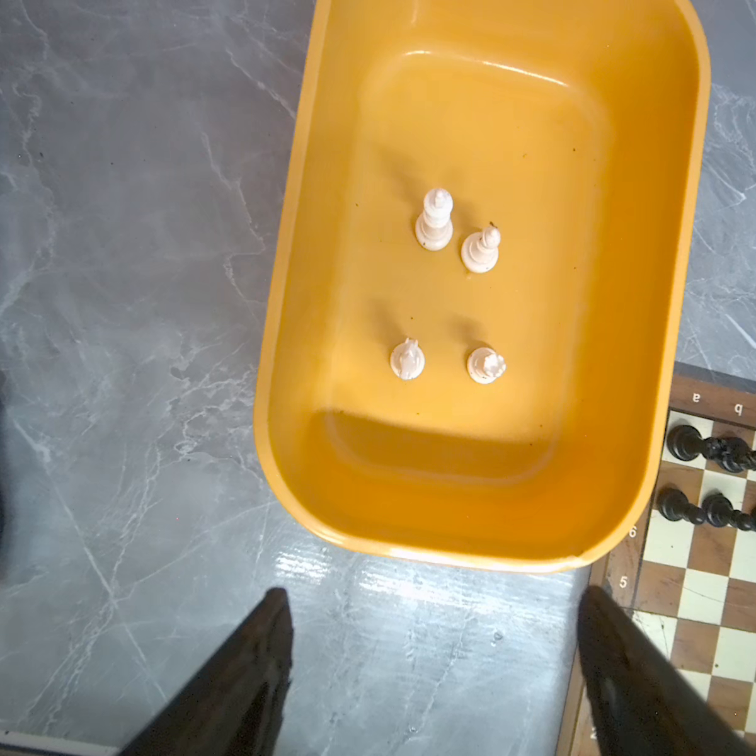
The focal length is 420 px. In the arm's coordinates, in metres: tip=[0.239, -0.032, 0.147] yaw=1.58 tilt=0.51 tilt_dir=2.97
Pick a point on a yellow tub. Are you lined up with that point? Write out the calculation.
Yellow tub: pixel (292, 328)
Spot straight below the gripper: (408, 483)
Gap right in the picture ≈ -0.050 m
Gap up in the picture ≈ 0.071 m
Picture right, in the arm's axes = (cos(yaw), sin(yaw)) = (cos(1.58), sin(1.58)) = (-0.009, 1.000)
Picture up, in the arm's axes = (-sin(yaw), cos(yaw)) = (-1.000, -0.009)
Move = gap right · picture right + gap up · picture up = -0.050 · (-0.009, 1.000) + 0.071 · (-1.000, -0.009) = (-0.071, -0.051) m
Target = tip + move = (0.239, -0.032) + (-0.071, -0.051) = (0.168, -0.083) m
Length of the move = √((-0.071)² + (-0.051)²) = 0.087 m
Lined up (within 0.02 m)? 0.087 ≥ 0.02, so no
